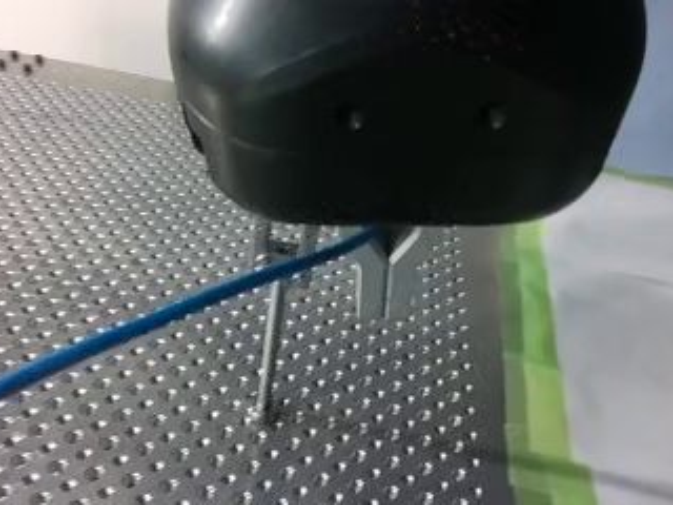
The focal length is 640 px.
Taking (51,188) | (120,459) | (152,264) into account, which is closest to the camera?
(120,459)

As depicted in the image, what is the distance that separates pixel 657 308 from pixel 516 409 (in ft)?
0.680

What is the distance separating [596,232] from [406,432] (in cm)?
34.5

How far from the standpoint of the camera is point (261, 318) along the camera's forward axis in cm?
45.6

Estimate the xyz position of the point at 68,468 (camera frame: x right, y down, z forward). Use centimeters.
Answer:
(-14.3, 11.5, 33.9)

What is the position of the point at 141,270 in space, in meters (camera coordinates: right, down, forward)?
(-0.145, 0.013, 0.478)

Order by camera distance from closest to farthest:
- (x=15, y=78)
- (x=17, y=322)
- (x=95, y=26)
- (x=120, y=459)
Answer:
(x=120, y=459), (x=17, y=322), (x=15, y=78), (x=95, y=26)

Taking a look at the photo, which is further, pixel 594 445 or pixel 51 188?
pixel 51 188

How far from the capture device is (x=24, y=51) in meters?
0.768

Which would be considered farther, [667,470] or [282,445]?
[667,470]

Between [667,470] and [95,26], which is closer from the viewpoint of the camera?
[667,470]

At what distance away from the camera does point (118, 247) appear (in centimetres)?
49.6

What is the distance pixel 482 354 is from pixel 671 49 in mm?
634

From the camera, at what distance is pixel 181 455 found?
0.359 m

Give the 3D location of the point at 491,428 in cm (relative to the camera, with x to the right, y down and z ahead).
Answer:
(9.9, 11.2, 40.5)

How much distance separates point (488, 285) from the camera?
1.735 feet

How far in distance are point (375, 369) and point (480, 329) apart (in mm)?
99

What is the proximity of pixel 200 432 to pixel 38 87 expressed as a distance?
49.5 centimetres

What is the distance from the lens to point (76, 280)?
458 millimetres

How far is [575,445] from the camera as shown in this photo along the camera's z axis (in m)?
0.406

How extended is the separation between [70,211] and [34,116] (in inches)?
6.96

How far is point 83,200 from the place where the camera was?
0.540m

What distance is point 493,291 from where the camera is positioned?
1.714 ft
